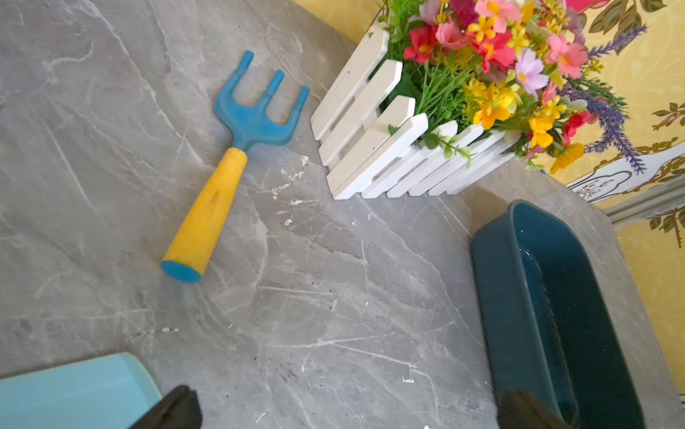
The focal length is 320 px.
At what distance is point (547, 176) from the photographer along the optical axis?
24.92 inches

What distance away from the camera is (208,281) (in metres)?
0.220

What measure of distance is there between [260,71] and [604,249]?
70.7cm

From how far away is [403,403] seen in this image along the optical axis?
259mm

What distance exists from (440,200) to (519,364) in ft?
0.621

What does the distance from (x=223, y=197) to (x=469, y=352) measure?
0.276 m

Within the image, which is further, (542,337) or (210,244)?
(542,337)

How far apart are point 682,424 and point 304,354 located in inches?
26.85

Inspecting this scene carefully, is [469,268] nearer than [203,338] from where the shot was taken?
No

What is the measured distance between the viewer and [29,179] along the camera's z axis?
0.624 feet

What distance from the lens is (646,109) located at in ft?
1.793

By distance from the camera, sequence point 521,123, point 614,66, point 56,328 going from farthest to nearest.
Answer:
point 614,66
point 521,123
point 56,328

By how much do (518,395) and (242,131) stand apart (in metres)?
0.254

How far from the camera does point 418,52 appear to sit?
21.4cm

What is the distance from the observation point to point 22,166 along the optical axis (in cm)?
19.1

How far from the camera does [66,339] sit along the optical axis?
170 millimetres

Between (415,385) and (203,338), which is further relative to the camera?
(415,385)

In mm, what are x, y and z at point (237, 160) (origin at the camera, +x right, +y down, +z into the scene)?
(-81, -39, 248)

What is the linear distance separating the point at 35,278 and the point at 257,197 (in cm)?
14.2

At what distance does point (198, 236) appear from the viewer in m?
0.204

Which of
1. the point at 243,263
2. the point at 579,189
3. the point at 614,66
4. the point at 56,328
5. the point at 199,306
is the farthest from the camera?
the point at 579,189

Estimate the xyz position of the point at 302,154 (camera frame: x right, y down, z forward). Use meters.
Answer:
(-0.039, -0.055, 0.313)

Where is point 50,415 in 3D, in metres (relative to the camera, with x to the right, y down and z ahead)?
(-0.143, 0.092, 0.153)
